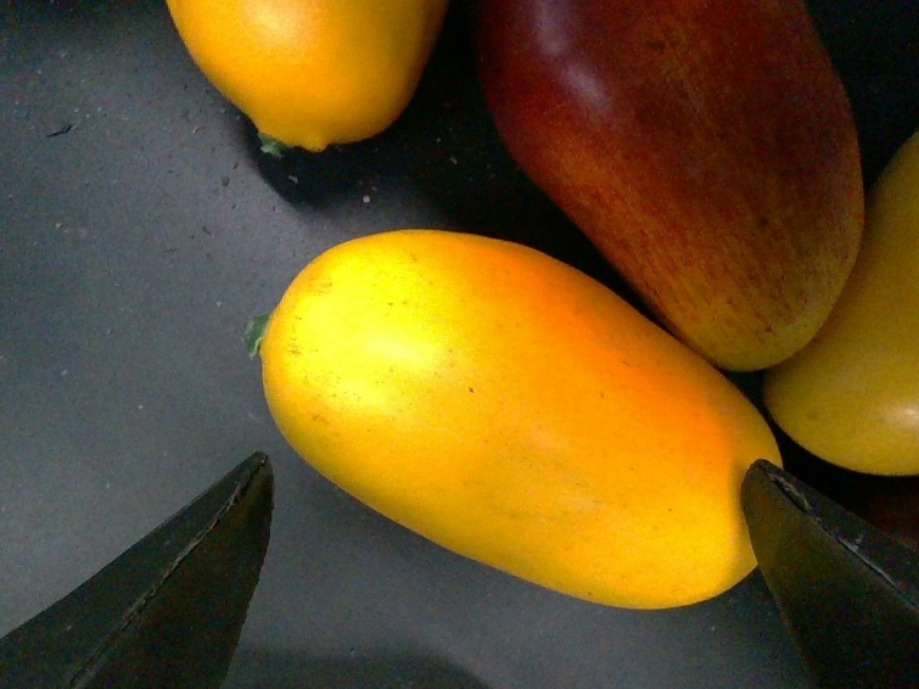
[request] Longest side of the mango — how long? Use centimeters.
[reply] 9.2 centimetres
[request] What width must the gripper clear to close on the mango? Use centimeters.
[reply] 5.5 centimetres
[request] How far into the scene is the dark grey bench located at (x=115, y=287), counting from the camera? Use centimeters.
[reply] 13.4 centimetres
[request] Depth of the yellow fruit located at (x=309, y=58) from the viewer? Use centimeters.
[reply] 9.4 centimetres
